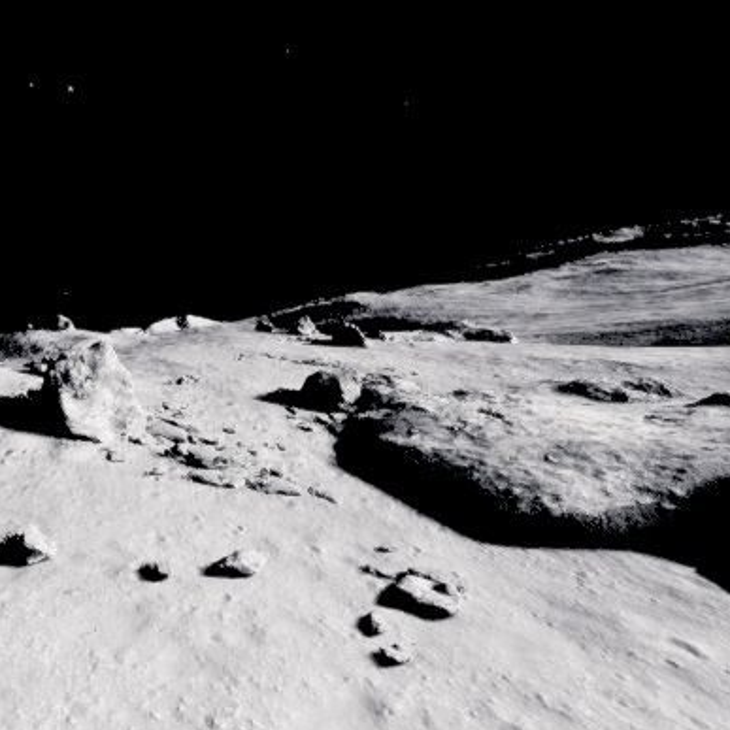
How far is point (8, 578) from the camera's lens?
10049 millimetres

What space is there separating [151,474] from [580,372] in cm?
4118

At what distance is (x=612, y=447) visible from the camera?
21939 mm

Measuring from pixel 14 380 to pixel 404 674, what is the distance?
20091 millimetres

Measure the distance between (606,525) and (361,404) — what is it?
51.0 ft

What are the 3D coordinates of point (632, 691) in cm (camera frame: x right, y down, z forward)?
(430, 536, 1005)

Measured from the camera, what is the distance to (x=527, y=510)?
17633 mm

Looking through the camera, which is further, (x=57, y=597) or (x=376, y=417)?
(x=376, y=417)

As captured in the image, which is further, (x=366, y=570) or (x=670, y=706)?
(x=366, y=570)

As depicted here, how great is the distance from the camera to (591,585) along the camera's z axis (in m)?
14.5

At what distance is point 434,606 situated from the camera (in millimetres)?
11901

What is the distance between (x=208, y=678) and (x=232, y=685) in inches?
15.7

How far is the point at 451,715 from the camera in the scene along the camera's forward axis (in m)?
8.68

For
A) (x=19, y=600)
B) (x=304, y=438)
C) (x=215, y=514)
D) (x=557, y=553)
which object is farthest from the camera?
(x=304, y=438)

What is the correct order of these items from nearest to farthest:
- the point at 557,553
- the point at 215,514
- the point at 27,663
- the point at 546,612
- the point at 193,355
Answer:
1. the point at 27,663
2. the point at 546,612
3. the point at 215,514
4. the point at 557,553
5. the point at 193,355

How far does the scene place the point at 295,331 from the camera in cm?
7764

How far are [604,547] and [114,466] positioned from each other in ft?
46.1

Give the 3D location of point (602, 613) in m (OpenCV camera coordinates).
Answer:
(4.89, 5.29, 13.00)

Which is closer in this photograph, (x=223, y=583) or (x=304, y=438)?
(x=223, y=583)

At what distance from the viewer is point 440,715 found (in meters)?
8.65

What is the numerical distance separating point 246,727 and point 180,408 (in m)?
18.5

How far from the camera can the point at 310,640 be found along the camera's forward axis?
396 inches

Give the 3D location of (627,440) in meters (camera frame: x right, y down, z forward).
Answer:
(9.18, 2.86, 22.92)
